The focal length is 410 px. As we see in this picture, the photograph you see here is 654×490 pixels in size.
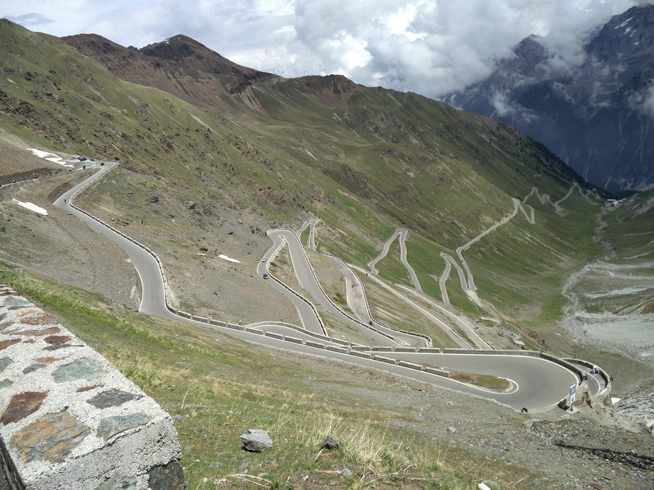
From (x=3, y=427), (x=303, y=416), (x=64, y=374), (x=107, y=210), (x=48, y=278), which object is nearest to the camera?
(x=3, y=427)

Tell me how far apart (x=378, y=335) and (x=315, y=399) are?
3921cm

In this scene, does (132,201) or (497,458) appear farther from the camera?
(132,201)

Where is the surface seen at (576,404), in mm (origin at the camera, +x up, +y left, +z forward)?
(-13572, -21241, 34562)

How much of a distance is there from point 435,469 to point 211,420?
6.67m

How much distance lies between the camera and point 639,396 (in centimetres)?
5500

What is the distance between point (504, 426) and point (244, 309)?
3265 centimetres

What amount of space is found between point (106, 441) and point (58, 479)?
2.27 ft

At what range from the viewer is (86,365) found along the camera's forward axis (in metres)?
8.03

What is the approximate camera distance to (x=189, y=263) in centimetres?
5409

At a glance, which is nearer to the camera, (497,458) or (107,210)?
(497,458)

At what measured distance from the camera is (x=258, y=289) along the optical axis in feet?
190

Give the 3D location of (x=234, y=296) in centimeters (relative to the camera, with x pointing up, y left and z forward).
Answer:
(-651, 1168, 5138)

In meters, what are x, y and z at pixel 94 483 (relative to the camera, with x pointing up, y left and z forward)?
(-3.35, 3.26, 5.71)

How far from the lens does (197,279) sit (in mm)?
50188

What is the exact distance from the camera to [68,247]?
139 feet

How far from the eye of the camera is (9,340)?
9.01 m

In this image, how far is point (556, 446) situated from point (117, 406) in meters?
20.7

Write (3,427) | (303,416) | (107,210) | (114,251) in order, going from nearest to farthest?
1. (3,427)
2. (303,416)
3. (114,251)
4. (107,210)

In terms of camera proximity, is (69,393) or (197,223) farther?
(197,223)

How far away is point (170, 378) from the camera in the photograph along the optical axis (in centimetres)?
1633

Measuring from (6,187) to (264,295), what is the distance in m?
34.0

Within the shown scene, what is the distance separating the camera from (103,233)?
52.7 metres
